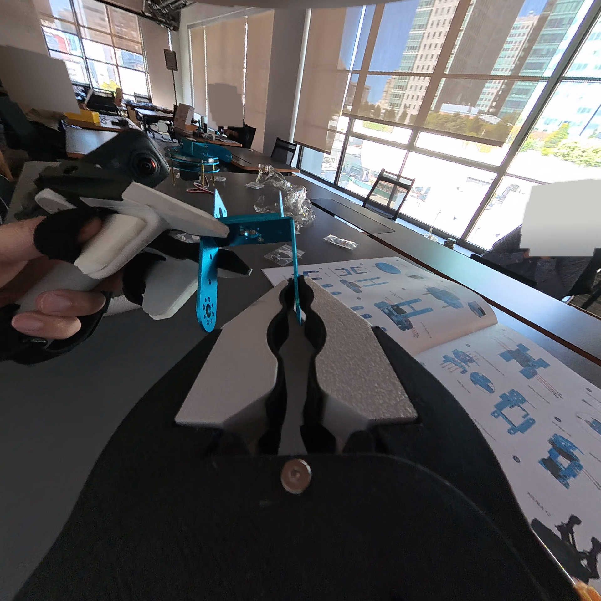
Pixel (431, 217) has a depth from the camera of 3.50 m.
Pixel (327, 95) is at a depth of 4.21 m.
In the depth comparison of pixel (496, 121) and pixel (374, 50), the closer one is pixel (496, 121).
In this image, the depth of pixel (495, 208) is roughly 2.91 m.
Measured in 3D, the distance from pixel (377, 411) to pixel (496, 121) is 3.90 m.
The camera sees pixel (98, 419) at a depth of 0.17 m.
